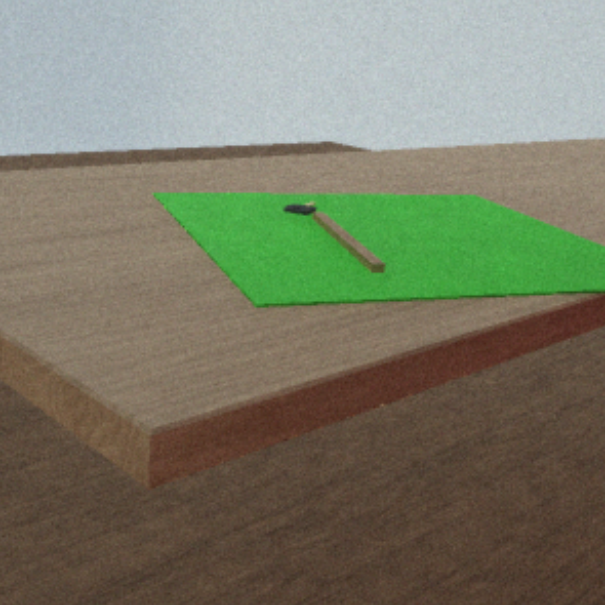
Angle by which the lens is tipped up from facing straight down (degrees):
72
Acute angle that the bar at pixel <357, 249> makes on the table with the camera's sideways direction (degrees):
76
